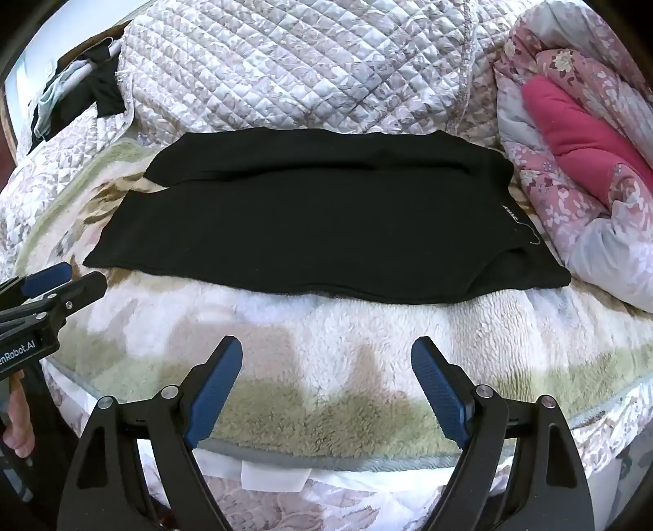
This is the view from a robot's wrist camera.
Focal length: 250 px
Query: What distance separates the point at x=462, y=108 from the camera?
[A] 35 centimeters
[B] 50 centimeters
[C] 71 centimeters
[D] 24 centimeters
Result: A
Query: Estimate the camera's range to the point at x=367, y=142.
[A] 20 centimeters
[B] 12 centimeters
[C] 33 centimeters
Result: C
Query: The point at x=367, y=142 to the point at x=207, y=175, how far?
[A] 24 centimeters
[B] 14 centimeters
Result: A
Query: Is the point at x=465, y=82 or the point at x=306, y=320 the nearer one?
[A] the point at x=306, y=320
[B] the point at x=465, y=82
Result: A
